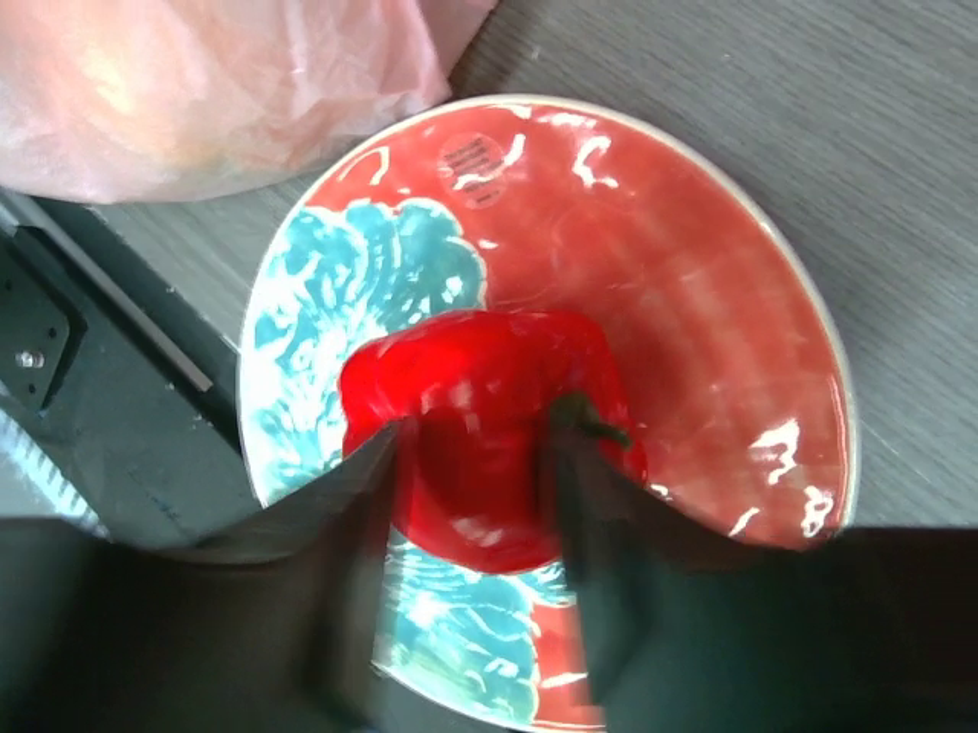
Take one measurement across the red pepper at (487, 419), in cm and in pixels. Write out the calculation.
Actual size ≈ 6.7 cm
Edge pixels: (479, 310), (499, 573)
Apparent size = sqrt((499 - 479)^2 + (573 - 310)^2) = 264 px
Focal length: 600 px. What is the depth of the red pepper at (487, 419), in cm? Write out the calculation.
Depth = focal length * actual size / apparent size = 600 * 6.7 / 264 = 15.2 cm
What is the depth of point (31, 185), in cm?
19.9
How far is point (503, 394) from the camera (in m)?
0.143
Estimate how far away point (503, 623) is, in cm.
22.4
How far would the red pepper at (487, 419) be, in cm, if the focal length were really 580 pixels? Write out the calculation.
Depth = focal length * actual size / apparent size = 580 * 6.7 / 264 = 14.7 cm
